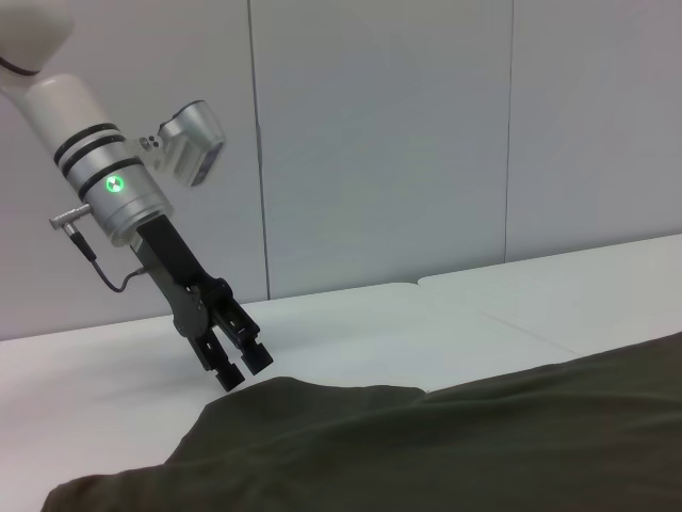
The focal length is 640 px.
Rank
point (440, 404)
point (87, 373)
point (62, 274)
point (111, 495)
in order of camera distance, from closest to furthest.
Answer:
point (111, 495)
point (440, 404)
point (87, 373)
point (62, 274)

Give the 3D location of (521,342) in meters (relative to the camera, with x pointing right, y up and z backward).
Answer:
(0.183, -0.089, -0.680)

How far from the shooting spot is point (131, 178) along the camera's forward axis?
53.3cm

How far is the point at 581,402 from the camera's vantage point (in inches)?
21.14

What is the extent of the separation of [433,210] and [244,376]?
0.440 metres

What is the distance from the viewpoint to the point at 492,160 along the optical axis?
3.207ft

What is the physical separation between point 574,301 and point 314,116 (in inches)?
16.00

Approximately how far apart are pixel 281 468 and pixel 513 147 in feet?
2.278

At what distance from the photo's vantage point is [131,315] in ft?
2.636

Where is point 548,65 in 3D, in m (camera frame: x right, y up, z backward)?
(0.302, 0.288, -0.977)

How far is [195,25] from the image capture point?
76.4cm

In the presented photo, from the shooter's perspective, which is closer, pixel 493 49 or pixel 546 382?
pixel 546 382

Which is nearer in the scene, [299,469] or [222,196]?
[299,469]

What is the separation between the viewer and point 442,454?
0.457m

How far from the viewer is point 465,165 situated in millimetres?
959

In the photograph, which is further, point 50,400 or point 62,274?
point 62,274

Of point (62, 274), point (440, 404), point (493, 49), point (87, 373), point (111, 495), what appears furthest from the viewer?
point (493, 49)

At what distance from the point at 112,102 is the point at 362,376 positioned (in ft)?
1.406

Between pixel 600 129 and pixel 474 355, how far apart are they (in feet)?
1.877

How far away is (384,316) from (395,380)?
0.629 ft

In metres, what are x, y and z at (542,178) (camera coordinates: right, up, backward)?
(0.309, 0.125, -1.023)

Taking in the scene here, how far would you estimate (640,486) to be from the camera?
1.363 feet

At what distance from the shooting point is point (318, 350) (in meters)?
0.680
